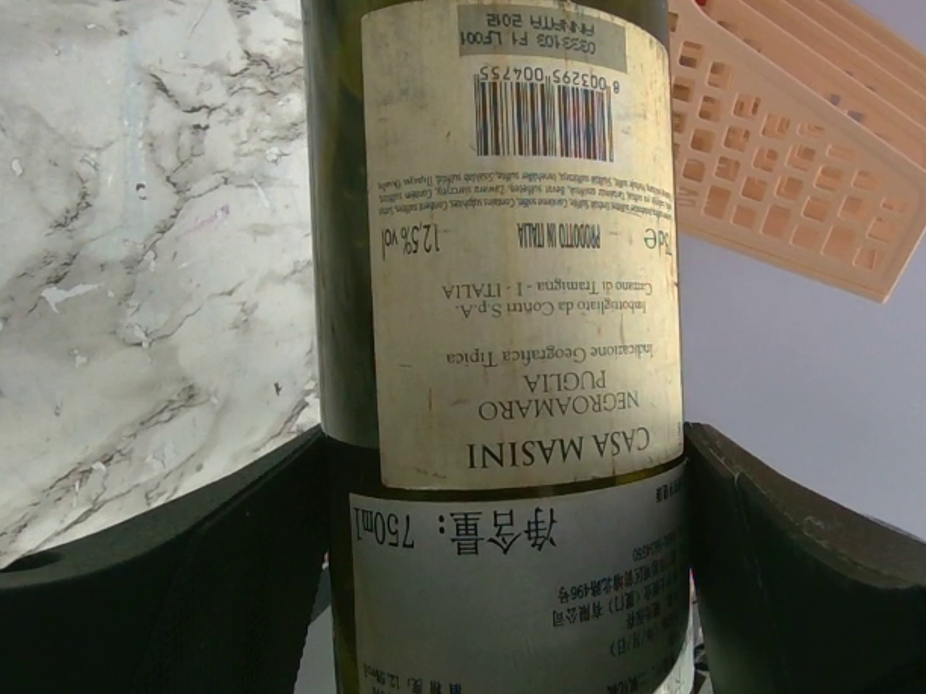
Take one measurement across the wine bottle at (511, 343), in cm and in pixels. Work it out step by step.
True span ≈ 6.4 cm
Endpoints: (319, 352), (678, 337)
Span in the image = √((678 − 319)² + (352 − 337)²) = 359 px
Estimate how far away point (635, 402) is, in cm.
11.1
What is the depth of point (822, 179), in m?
0.405
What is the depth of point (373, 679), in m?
0.107
